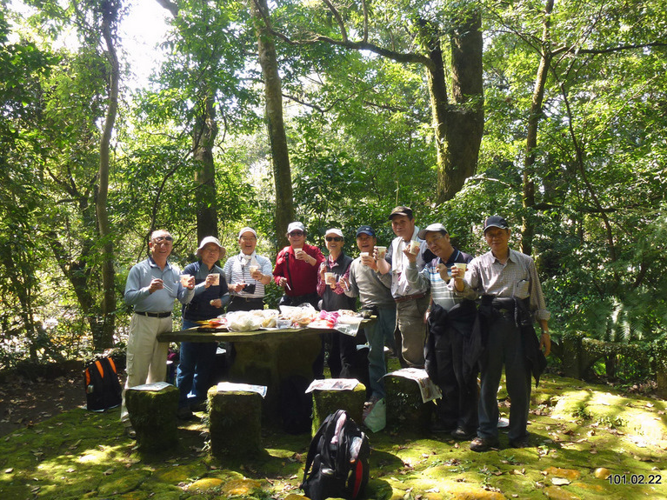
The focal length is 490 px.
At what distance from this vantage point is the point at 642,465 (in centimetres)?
395

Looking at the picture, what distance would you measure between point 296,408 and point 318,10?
400 inches

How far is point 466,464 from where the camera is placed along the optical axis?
3917 mm

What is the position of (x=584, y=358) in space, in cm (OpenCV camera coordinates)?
(328, 142, 643)

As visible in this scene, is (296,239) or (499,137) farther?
(499,137)

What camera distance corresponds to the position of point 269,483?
12.5 ft

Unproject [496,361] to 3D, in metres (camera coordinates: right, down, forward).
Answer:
(1.42, 0.97, 4.26)

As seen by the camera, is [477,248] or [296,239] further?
[477,248]

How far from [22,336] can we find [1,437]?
3.06 metres

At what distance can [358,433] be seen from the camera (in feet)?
12.1

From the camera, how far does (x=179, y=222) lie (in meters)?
11.6

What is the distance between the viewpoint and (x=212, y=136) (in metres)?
10.4

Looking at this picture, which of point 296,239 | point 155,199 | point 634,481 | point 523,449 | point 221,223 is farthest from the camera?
point 221,223

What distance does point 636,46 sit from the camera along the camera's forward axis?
749 cm

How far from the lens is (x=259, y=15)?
8742mm

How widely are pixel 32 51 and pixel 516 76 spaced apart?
10.5m

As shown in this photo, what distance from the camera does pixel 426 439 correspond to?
4611mm

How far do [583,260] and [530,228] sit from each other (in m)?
1.07

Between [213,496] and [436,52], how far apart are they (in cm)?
824

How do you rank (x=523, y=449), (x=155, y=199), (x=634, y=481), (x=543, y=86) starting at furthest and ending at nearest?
(x=155, y=199), (x=543, y=86), (x=523, y=449), (x=634, y=481)

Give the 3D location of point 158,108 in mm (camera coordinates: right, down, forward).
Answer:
(-3478, -2820, 9736)

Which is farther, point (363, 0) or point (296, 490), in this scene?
point (363, 0)

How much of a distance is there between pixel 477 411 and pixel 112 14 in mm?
9412
